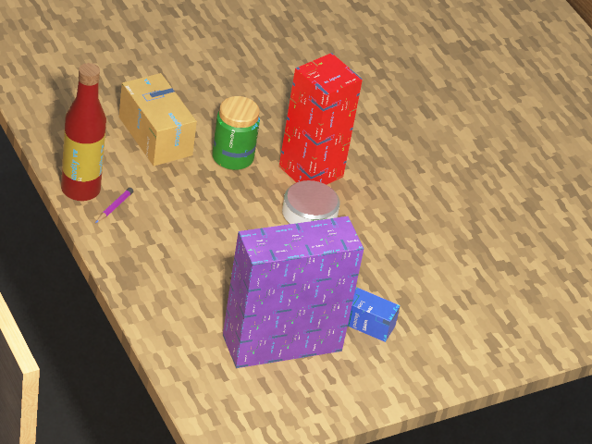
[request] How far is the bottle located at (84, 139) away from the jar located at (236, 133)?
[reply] 25 centimetres
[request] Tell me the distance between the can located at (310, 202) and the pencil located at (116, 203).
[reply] 29 centimetres
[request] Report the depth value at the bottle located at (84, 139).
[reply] 287 centimetres
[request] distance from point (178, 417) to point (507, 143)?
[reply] 81 centimetres
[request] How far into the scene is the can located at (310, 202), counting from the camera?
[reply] 296 centimetres
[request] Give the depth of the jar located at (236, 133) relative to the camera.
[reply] 299 centimetres
